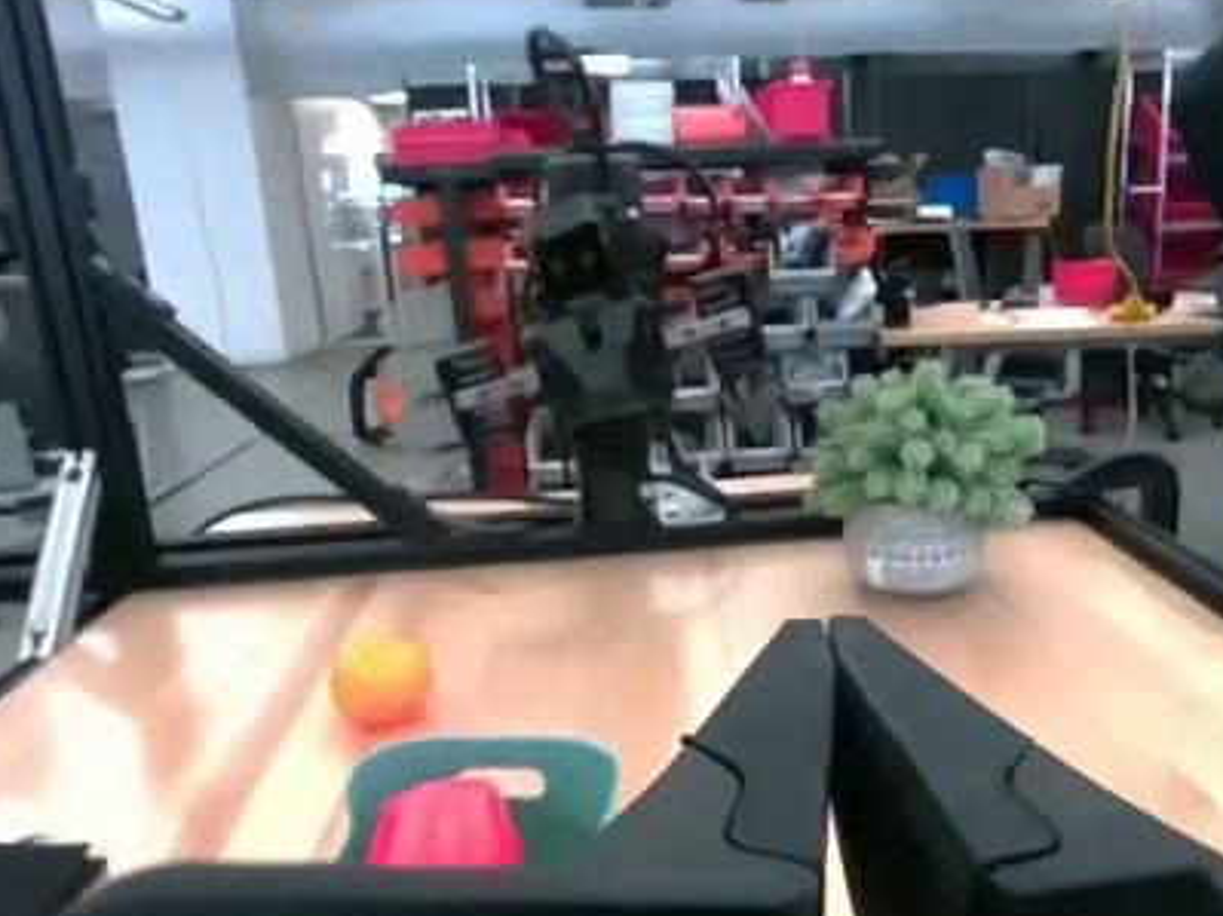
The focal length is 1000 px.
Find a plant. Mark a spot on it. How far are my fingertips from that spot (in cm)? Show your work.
Where the fingertips would meet: pixel (821, 656), depth ~ 10.9 cm
Plant: pixel (927, 442), depth ~ 59.6 cm
Forward = object depth - fingertip depth = 59.6 - 10.9 = 48.7 cm
Right of the fingertips ~ 11.0 cm
Down from the fingertips ~ -4.5 cm
Distance = sqrt(forward**2 + right**2 + down**2) = sqrt(48.7**2 + 11.0**2 + (-4.5)**2) = 50.1 cm
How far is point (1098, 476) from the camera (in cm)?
76.7
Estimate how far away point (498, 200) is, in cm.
233.7
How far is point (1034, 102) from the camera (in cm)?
374.5
